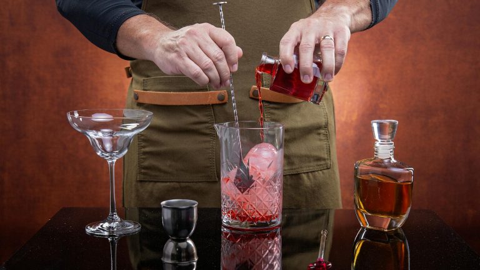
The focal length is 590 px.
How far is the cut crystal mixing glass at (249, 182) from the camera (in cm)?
100.8
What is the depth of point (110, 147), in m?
1.077
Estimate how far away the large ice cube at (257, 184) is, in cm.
100.7
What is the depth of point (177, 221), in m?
0.939
